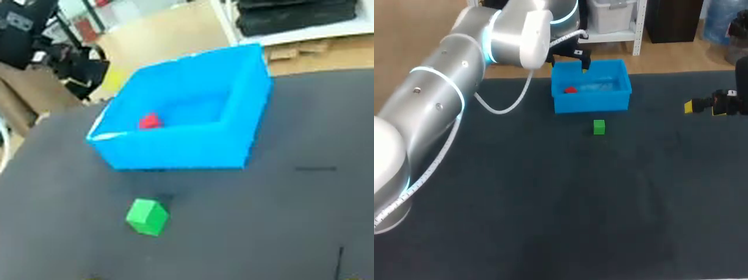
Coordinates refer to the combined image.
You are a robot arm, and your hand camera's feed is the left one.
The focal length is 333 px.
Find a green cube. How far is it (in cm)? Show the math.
Pixel: (146, 216)
Endpoints: (125, 217), (168, 217)
Apparent size = 168 - 125 = 43 px
Physical size ≈ 4.9 cm
Distance from the camera = focal length × physical size / apparent size = 333 × 4.9 / 43 = 37.9 cm
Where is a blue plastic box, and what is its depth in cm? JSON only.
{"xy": [207, 130], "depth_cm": 34.2}
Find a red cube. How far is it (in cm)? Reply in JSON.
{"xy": [150, 119], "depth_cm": 47.1}
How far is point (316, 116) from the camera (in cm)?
39.7
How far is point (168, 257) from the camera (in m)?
0.343
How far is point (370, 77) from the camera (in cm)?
40.9
